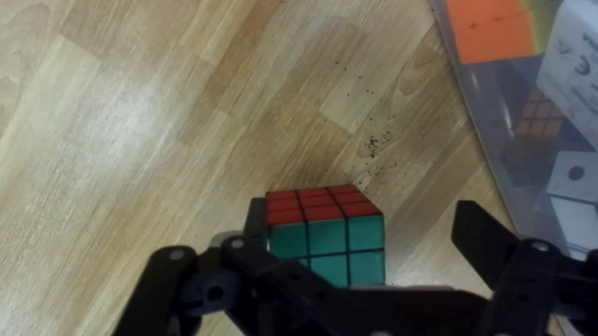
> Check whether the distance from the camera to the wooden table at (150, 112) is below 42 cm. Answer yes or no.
Yes
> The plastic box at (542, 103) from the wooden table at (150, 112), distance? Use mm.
~192 mm
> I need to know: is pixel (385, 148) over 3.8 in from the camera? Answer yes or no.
Yes
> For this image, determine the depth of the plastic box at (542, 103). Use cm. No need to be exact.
~15 cm
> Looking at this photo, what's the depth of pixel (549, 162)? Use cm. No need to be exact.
~16 cm
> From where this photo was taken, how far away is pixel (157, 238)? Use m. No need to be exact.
~0.21 m
